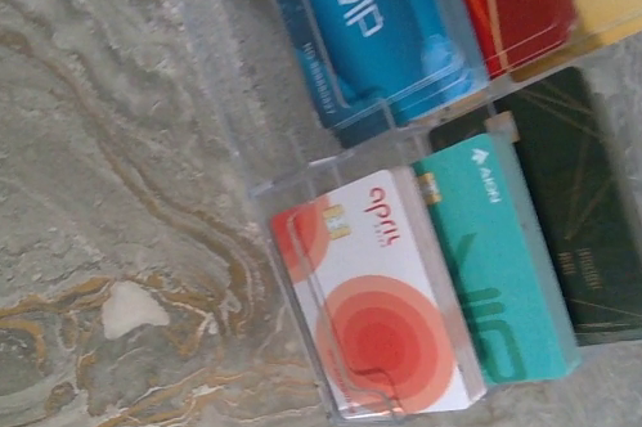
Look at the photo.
<question>Should the camera pan right to bring the teal card near x=471, y=181 to the centre of the shot?
[A] no
[B] yes</question>
<answer>[B]</answer>
<question>For the teal card near x=471, y=181 to come early in a sideways sweep across the picture, which side should the sweep start on, left or right?
[A] left
[B] right</question>
<answer>[B]</answer>
